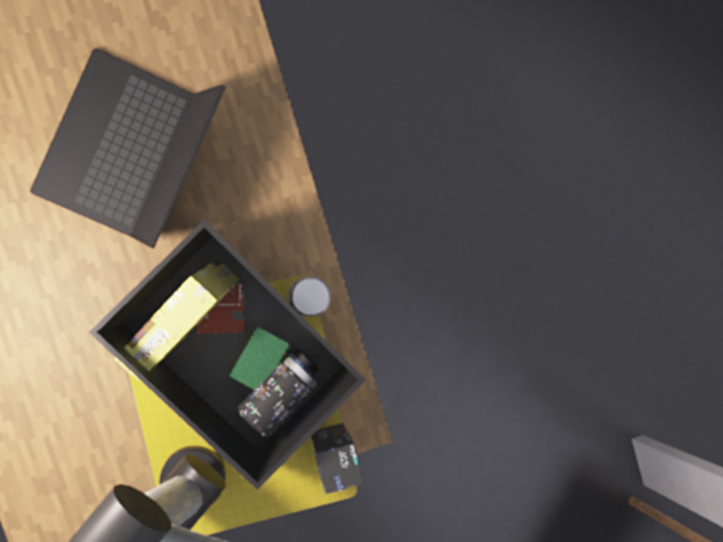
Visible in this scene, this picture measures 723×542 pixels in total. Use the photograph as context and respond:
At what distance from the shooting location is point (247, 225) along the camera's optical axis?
132.2 cm

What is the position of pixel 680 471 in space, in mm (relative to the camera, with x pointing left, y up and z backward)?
(-952, -598, -1957)

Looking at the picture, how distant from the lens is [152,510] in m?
0.876

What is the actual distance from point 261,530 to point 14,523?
907 millimetres

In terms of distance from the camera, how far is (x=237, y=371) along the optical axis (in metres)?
1.228

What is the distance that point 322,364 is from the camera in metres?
1.334

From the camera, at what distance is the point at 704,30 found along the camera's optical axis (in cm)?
225.9

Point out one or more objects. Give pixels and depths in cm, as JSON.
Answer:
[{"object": "laptop", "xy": [125, 146], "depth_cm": 127.7}, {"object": "box", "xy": [181, 314], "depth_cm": 110.6}, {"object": "can", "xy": [310, 296], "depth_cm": 122.6}]

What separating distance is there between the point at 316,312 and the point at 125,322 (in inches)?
14.86

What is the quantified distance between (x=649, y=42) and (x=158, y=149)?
170.6 centimetres

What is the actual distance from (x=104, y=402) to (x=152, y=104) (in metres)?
0.579

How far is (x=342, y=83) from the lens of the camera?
6.812ft

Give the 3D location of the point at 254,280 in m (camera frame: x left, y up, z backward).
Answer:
(0.212, -0.020, -1.317)

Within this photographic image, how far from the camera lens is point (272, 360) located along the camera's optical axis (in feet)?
4.053

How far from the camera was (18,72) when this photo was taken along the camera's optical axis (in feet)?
4.146
